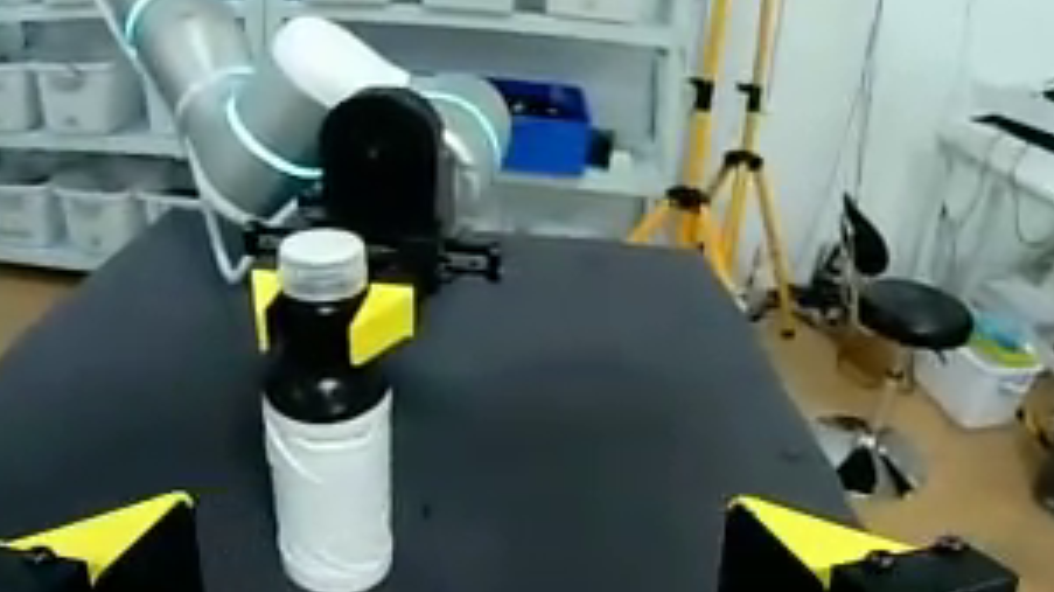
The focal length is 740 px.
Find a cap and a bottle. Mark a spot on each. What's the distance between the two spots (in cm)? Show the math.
Cap: pixel (323, 260), depth ≈ 31.9 cm
Bottle: pixel (323, 401), depth ≈ 32.9 cm
Gap across the image ≈ 6.4 cm
Depth gap = 32.9 − 31.9 = 1.0 cm
Straight-line distance = √(gap across the image² + depth gap²) = √(6.4² + 1.0²) = 6.5 cm
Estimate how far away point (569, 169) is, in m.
2.002
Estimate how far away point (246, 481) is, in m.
0.456
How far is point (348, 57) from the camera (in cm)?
55.6
